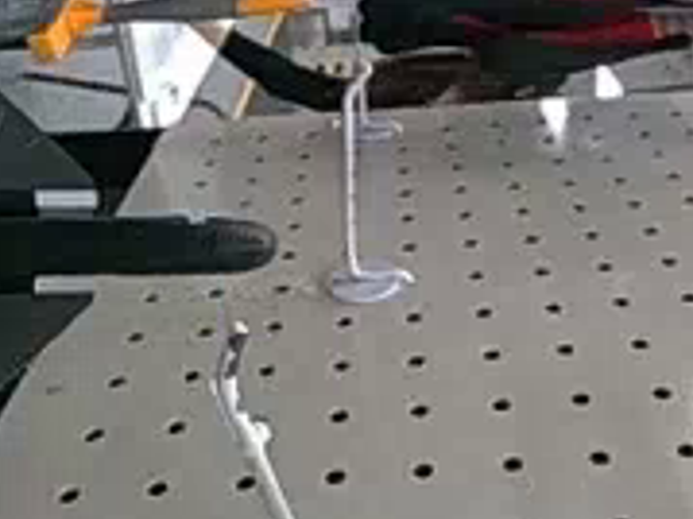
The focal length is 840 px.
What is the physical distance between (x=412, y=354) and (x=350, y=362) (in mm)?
24

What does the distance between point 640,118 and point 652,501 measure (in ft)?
1.039

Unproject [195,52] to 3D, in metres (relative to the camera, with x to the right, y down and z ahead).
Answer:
(-0.313, -0.438, 1.799)

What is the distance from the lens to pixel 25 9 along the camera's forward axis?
1.612 feet

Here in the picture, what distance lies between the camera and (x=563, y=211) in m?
0.416

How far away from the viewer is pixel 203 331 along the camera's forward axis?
359 mm

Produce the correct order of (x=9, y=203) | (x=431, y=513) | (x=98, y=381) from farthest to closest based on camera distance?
(x=98, y=381) > (x=431, y=513) > (x=9, y=203)

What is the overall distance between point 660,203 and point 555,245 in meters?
0.071

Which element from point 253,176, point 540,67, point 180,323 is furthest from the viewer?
point 253,176

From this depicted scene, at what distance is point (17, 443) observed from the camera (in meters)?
0.311

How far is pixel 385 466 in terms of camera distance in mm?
279

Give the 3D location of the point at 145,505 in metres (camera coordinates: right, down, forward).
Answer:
(-0.063, 0.078, 0.278)

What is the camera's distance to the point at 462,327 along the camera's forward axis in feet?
1.118

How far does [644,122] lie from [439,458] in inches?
12.26

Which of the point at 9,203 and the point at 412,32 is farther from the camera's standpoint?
the point at 412,32

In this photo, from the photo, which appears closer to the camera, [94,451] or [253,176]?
[94,451]

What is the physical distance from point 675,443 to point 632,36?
0.267 metres

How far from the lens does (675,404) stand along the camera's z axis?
0.288 metres

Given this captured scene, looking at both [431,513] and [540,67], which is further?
[540,67]

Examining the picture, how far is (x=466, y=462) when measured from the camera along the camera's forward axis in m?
0.277

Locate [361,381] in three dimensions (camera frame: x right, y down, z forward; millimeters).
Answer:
(7, 46, 319)

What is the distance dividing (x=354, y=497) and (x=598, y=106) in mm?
354

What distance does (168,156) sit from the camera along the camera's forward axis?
51.9cm
